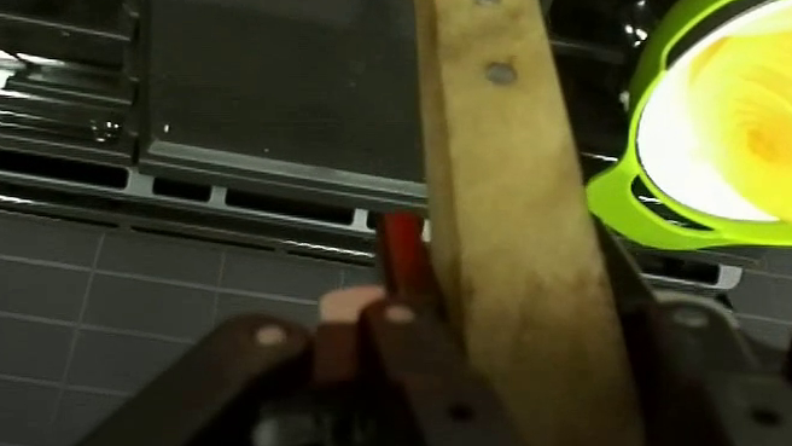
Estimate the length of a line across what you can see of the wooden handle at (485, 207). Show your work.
Physical size ≈ 2.8 cm
Edges: (431, 221), (582, 183)
Size in the image = √((582 - 431)² + (221 - 183)²) = 156 px
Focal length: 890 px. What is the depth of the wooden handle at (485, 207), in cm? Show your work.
Depth = focal length · physical size / size in the image = 890 · 2.8 / 156 = 16.0 cm
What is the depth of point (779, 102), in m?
0.436
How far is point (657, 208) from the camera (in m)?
0.523
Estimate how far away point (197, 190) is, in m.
0.682
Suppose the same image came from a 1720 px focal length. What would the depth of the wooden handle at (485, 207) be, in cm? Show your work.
Depth = focal length · physical size / size in the image = 1720 · 2.8 / 156 = 30.9 cm
